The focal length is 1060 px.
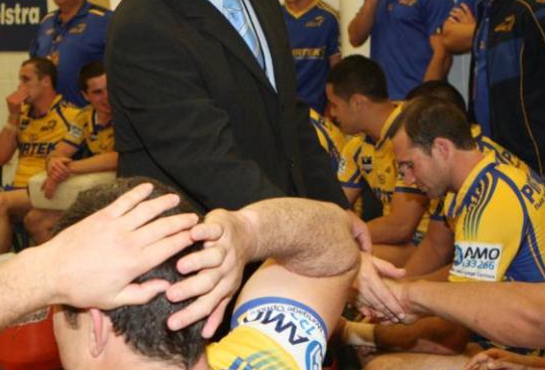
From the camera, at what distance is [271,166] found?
2.53 m

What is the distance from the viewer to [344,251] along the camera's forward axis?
169 cm

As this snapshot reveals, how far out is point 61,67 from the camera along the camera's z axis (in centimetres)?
692

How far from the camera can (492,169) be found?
10.8 ft

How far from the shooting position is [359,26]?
19.8 ft

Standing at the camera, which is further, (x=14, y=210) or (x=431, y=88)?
(x=14, y=210)

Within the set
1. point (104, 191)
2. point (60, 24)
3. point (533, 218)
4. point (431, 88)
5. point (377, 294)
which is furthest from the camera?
point (60, 24)

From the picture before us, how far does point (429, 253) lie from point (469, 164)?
682 millimetres

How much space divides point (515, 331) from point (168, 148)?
85cm

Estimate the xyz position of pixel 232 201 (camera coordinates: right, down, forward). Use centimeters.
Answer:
(-8, 3, 222)

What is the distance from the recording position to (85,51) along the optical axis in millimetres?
6865

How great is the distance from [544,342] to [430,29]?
4.03 m

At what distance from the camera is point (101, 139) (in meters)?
6.25

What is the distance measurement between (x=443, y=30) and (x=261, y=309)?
4229 millimetres

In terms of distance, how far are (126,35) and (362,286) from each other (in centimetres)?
78

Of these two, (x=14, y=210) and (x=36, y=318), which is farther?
(x=14, y=210)

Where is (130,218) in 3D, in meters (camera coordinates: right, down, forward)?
(-0.16, 0.04, 1.21)

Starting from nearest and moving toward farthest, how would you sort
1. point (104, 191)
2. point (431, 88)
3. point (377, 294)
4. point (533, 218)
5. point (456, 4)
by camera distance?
point (104, 191)
point (377, 294)
point (533, 218)
point (431, 88)
point (456, 4)

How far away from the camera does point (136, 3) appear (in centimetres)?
244

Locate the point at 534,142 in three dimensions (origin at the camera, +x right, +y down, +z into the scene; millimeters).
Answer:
(1227, -199, 4878)

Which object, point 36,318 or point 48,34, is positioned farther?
point 48,34

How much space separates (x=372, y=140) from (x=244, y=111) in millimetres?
2581

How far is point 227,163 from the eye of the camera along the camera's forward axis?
223 centimetres
